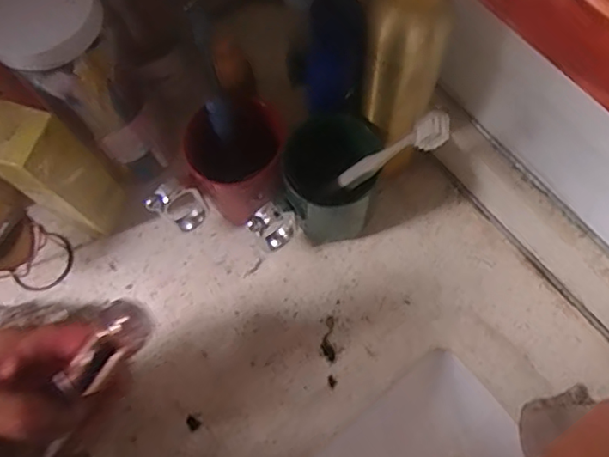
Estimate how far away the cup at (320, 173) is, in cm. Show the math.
Endpoints: (330, 114), (330, 243)
True size ≈ 10.2 cm
Apparent size = 243 − 114 = 129 px
Focal length ≈ 570 px
Distance from the camera = focal length × true size / apparent size = 570 × 10.2 / 129 = 45.1 cm
